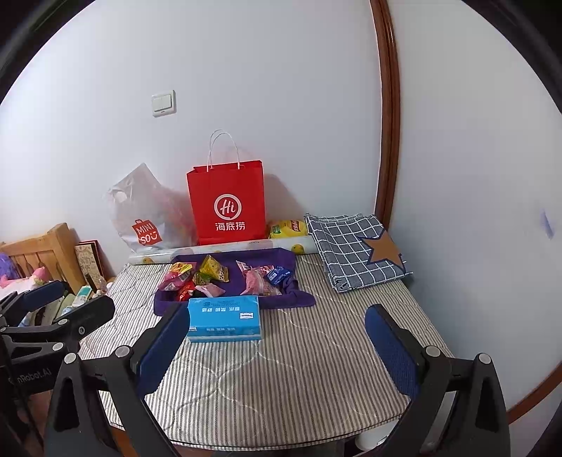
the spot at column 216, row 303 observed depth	43.1 centimetres.
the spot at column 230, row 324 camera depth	38.8 centimetres.
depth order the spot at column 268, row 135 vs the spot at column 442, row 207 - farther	The spot at column 268, row 135.
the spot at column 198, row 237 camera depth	68.9 centimetres.
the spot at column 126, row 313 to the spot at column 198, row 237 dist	34.5 centimetres.
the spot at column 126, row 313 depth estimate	45.5 centimetres.
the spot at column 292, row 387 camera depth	32.3 centimetres.
